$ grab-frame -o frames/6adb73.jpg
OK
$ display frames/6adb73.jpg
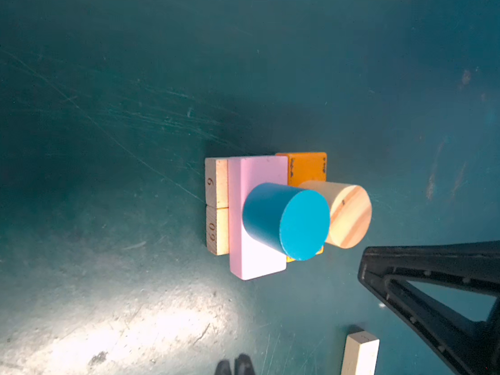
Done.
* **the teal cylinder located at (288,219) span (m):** 0.042
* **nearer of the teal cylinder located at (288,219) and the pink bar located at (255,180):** teal cylinder
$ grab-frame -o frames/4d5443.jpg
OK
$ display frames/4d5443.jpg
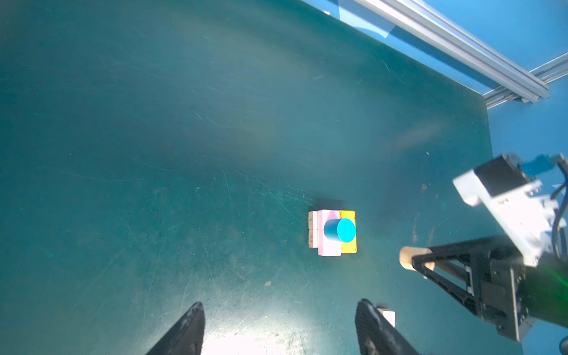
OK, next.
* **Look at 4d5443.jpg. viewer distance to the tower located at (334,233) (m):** 0.261
